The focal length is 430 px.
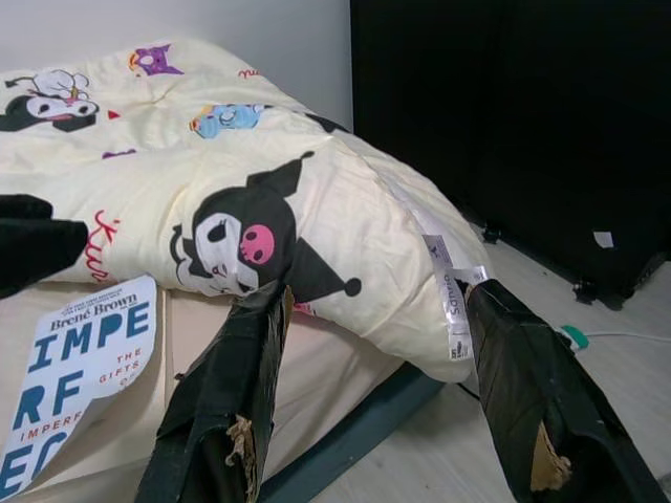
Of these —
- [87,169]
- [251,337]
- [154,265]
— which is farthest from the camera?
[87,169]

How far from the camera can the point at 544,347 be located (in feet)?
0.249

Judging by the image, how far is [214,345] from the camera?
7.7 cm

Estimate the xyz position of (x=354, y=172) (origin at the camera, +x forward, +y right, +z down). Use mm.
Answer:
(489, 22, -86)

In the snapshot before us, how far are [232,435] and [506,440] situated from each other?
0.051 meters

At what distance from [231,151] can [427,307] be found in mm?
323

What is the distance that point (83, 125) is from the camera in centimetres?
76.0

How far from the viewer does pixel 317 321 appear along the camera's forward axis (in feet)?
1.645

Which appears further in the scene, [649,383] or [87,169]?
[649,383]

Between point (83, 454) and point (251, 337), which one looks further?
point (83, 454)

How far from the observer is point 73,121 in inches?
30.30

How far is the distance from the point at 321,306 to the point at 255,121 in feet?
1.066

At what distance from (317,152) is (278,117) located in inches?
4.69

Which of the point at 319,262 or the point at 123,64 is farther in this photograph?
the point at 123,64

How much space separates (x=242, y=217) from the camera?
457 millimetres

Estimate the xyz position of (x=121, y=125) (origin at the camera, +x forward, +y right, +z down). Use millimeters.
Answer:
(757, -383, -219)

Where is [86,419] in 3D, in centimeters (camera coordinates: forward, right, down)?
(38.2, -22.4, 15.5)

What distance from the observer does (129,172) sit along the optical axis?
539mm

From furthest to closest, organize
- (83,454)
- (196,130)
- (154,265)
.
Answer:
(196,130) → (154,265) → (83,454)

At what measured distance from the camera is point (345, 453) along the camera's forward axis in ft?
2.328

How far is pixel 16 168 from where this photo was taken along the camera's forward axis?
65.2 centimetres

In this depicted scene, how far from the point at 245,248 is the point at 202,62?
0.660 m

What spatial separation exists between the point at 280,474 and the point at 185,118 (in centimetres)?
60.9
